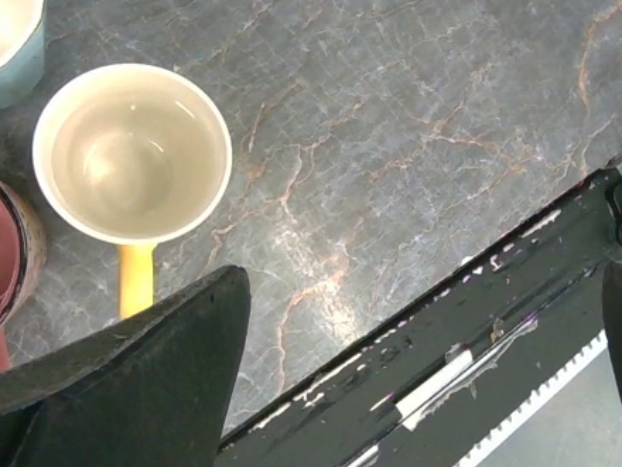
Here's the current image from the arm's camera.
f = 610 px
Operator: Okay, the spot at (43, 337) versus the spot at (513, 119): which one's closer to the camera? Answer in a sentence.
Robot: It looks like the spot at (43, 337) is nearer.
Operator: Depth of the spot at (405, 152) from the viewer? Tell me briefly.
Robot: 44.0 cm or so.
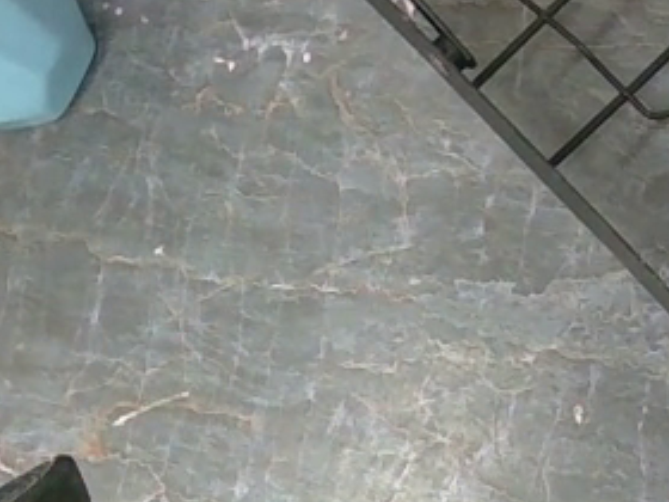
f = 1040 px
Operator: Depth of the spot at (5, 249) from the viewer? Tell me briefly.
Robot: 42.4 cm or so.
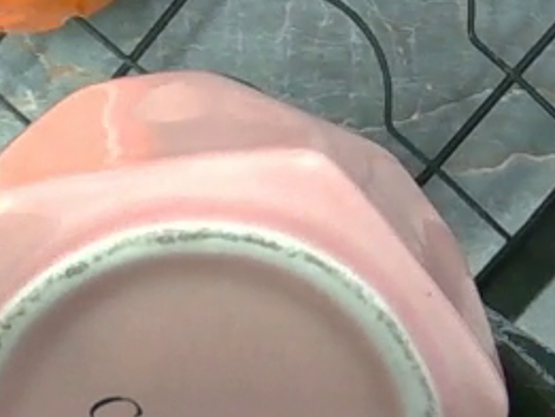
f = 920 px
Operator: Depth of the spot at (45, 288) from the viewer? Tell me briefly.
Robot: 7.9 cm or so.
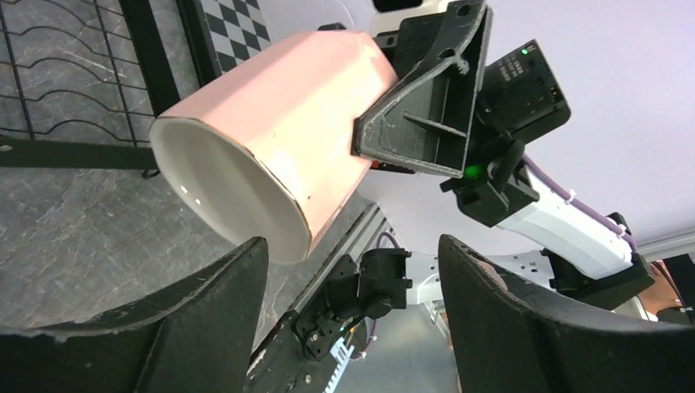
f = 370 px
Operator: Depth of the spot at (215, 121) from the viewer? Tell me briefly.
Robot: 12.6 cm or so.
